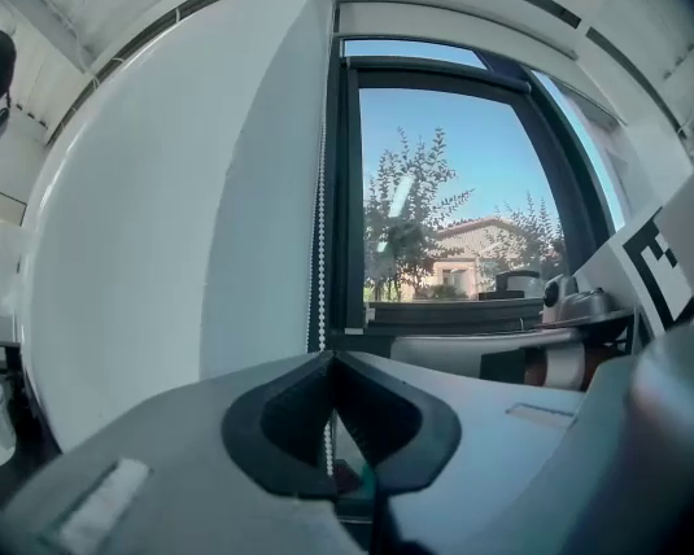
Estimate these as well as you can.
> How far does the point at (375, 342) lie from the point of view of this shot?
I'd estimate 33.2 cm.
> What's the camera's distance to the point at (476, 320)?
32.4 cm, roughly.
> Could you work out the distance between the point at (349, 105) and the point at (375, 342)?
Close to 56.5 cm.
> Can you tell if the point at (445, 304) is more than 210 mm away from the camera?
yes
